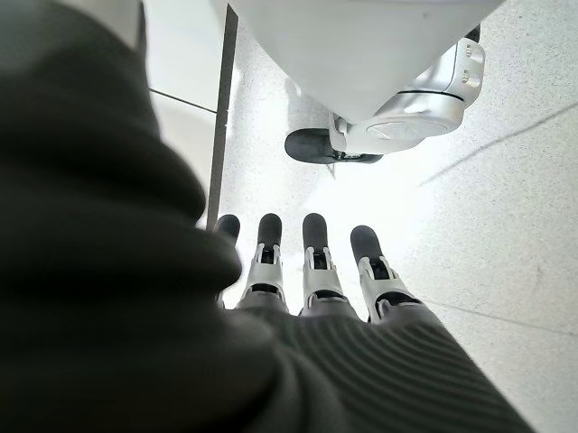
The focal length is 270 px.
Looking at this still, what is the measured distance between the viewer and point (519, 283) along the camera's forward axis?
0.495m

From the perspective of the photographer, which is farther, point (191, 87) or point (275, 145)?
point (275, 145)

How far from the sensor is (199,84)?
42.2 cm

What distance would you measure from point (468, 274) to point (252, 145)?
0.500 m

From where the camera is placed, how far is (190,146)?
436mm

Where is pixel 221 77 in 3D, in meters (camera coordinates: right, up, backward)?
(-0.079, 0.251, -0.473)

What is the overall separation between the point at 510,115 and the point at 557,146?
0.094m

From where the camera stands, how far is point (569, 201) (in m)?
0.452

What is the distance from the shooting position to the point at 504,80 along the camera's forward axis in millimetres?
445

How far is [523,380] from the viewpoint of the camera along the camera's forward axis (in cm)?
51.7

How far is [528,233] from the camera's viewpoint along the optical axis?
0.478 m

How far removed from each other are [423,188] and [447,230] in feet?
0.306

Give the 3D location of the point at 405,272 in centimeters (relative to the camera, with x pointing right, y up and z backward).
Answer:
(28.6, -11.2, -54.7)

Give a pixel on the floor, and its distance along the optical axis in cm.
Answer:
[507, 226], 48.6 cm

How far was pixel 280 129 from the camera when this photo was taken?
1.816 feet

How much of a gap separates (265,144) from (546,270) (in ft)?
1.906
